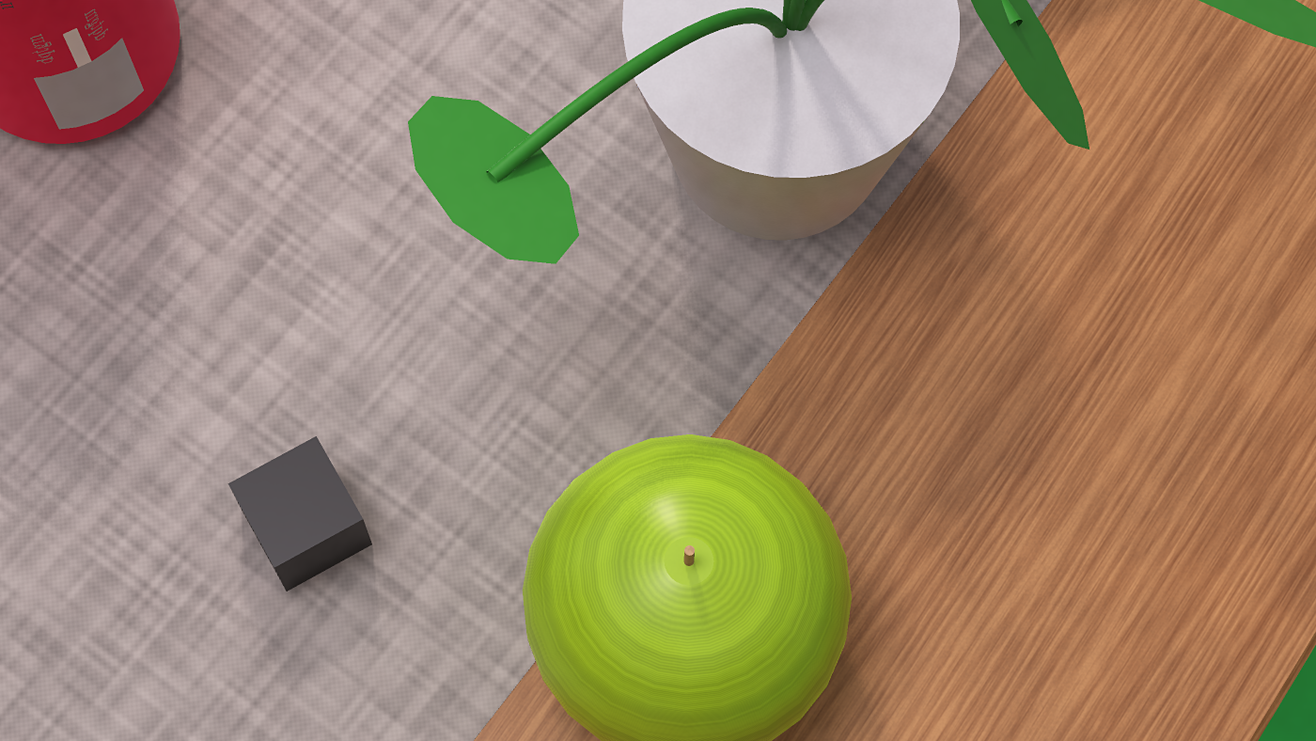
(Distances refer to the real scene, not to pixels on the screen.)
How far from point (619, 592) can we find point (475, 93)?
7.31 inches

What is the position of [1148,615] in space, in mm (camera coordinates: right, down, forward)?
(132, 66, 760)

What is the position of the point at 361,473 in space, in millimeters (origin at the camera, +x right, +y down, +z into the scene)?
(-81, 28, 771)

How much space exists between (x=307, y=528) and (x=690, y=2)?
0.170m

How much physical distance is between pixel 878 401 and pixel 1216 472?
9.4cm

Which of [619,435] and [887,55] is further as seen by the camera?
[619,435]

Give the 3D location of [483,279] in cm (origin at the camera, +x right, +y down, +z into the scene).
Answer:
(-4.9, -2.5, 78.9)

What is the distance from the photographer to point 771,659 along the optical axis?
0.687m

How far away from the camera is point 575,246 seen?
0.792m

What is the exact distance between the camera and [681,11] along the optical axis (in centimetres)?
72.9

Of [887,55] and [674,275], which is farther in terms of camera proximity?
[674,275]

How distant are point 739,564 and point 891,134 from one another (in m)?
0.119

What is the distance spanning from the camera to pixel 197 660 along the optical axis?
2.477ft

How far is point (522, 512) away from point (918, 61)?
0.535 ft

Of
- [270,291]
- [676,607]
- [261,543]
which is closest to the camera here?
[676,607]

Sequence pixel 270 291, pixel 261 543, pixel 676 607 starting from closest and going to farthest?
pixel 676 607 → pixel 261 543 → pixel 270 291

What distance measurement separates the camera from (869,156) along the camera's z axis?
71.6 centimetres

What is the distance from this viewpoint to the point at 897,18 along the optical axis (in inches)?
28.68

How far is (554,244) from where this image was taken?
63.6 centimetres

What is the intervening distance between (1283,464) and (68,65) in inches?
13.63

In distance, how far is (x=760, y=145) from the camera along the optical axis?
71.7cm

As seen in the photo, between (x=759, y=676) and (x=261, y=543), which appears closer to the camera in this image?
(x=759, y=676)

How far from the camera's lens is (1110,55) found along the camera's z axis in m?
0.812
